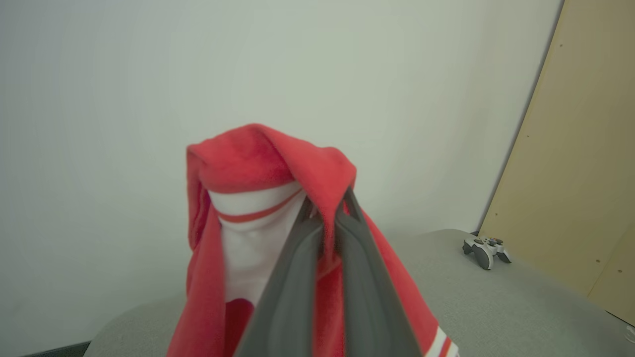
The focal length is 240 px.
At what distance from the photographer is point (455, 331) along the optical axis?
44.5 centimetres

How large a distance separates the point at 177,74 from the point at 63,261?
1.628 feet

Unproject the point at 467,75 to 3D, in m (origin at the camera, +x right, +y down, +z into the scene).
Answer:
(0.475, -0.382, 0.775)

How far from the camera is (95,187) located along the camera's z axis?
0.515m

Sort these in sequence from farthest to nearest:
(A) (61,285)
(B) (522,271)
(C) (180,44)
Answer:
1. (B) (522,271)
2. (A) (61,285)
3. (C) (180,44)

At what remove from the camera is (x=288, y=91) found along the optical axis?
0.593 m

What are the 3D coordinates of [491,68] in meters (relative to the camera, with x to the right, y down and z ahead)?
(0.576, -0.421, 0.802)

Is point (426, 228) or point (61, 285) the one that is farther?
point (426, 228)

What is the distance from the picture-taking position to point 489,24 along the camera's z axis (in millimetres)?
730

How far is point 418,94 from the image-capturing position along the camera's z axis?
731 millimetres

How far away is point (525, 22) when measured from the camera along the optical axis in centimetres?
77.8

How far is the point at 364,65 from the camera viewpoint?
0.633 metres

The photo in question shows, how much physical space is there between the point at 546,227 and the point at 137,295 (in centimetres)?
128.8

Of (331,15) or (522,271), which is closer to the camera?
(331,15)

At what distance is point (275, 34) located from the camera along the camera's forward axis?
53.6 cm

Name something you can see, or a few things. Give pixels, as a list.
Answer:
- game controller (486,248)

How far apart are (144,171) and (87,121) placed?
0.134m

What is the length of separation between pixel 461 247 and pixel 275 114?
0.660 m
